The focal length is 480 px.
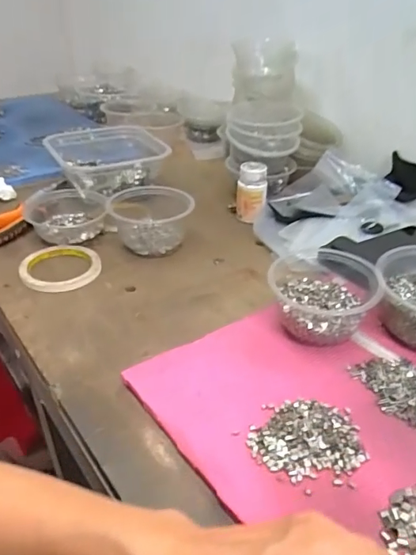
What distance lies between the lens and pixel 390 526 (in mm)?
327

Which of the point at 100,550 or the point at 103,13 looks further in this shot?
the point at 103,13

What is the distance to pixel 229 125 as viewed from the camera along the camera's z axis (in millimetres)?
731

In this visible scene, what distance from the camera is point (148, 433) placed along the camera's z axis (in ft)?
1.35

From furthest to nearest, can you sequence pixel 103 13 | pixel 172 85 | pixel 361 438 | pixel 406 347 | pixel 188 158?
pixel 172 85 > pixel 188 158 > pixel 103 13 > pixel 406 347 > pixel 361 438

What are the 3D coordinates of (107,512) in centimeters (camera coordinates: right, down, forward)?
(-5.7, 13.4, 27.0)

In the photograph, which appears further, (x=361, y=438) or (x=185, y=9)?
(x=185, y=9)

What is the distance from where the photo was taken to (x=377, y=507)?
342 millimetres

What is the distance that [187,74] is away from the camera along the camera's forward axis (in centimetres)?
103.4

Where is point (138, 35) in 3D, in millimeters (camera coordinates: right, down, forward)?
(-115, -401, 820)

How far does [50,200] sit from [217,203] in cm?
25.0

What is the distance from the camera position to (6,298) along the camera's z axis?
1.889 feet

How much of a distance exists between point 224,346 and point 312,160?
438 millimetres

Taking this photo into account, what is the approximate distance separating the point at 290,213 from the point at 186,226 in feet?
0.56

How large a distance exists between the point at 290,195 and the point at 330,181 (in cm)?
7.4

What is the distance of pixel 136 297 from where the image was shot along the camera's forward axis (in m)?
0.58

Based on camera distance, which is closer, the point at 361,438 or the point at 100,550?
the point at 100,550

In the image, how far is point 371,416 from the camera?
41.3 cm

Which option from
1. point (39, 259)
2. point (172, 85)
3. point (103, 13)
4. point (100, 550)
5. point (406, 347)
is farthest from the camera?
point (172, 85)

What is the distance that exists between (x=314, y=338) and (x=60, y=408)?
25.3cm

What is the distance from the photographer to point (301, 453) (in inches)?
14.83

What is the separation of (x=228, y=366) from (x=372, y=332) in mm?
163

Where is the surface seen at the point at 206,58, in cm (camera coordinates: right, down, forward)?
(-0.1, -42.3, 94.6)
